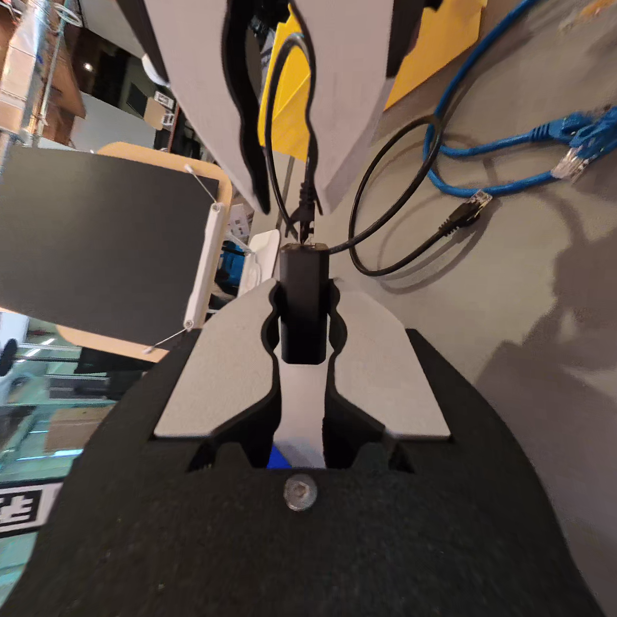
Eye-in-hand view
If you stretched a string from the small black switch near column 304, row 304 straight to the grey table near column 507, row 294, how long would it be? (in mm) A rough figure will do. Answer in JSON.
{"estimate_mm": 157}
Does the small black switch near column 304, row 304 or the grey table near column 507, row 294 sit farther from the camera? Answer in JSON.
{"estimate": "grey table"}
Tell me the distance from the camera to the point at column 329, row 549. (in mm) A rough figure will do. Answer in JSON.
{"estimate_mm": 43}
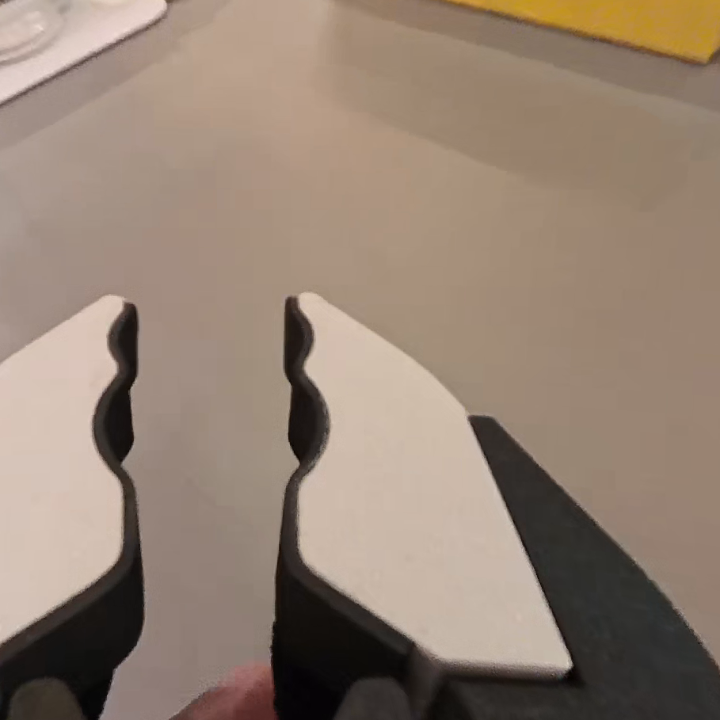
If you stretched a string from the grey table near column 528, row 249 straight to the white stand near column 26, row 59, how long would it be? (in mm) A rough figure will do. Answer in JSON.
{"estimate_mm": 413}
Does the white stand near column 26, row 59 or the grey table near column 528, row 249 sit farther from the camera? Answer in JSON.
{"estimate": "white stand"}
Tell me the distance from the camera to the point at column 10, row 664. (in mm) A rough figure will do. Answer in JSON.
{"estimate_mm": 57}
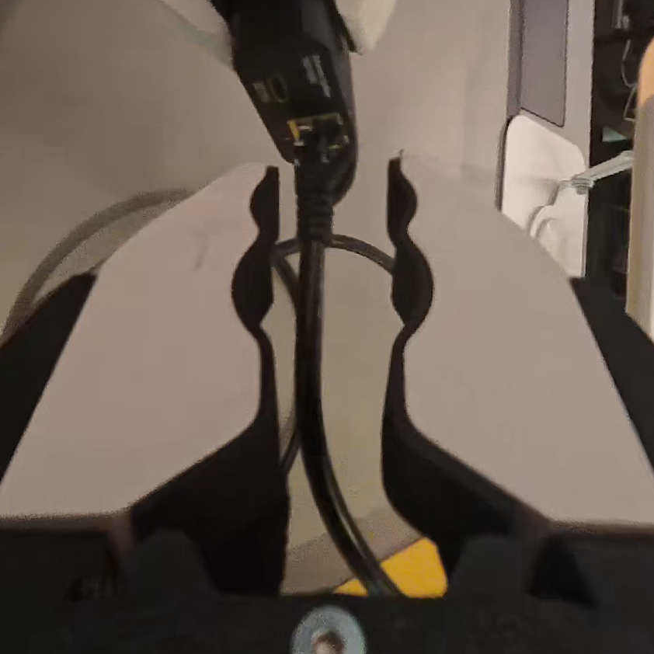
If you stretched a string from the point at column 51, row 6 straight to the point at column 378, row 187, how long would it be? (in mm) A rough figure will do. Answer in JSON.
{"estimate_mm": 220}
Does the point at column 51, row 6 or the point at column 171, row 268 sit farther from the camera? Answer in JSON.
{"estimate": "point at column 51, row 6"}
Tell me the distance from the camera to the point at column 343, row 398. (in mm) A rough figure will do. Answer in JSON.
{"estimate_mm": 394}
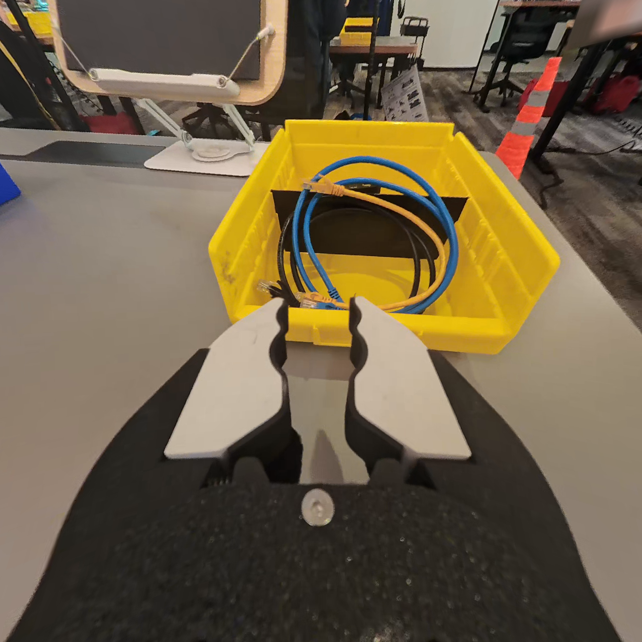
If you stretched a string from the yellow bin near column 504, row 257 straight to the orange cone near column 528, row 118, how long would it be? (in mm) A rough figure will do. Answer in JSON.
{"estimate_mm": 1752}
Does the yellow bin near column 504, row 257 or the orange cone near column 528, row 118 sit farther from the camera? Answer in JSON.
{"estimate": "orange cone"}
Tell me the distance from the camera to the point at column 356, row 11. (in mm) A rough figure will do. Answer in JSON.
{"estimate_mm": 1981}
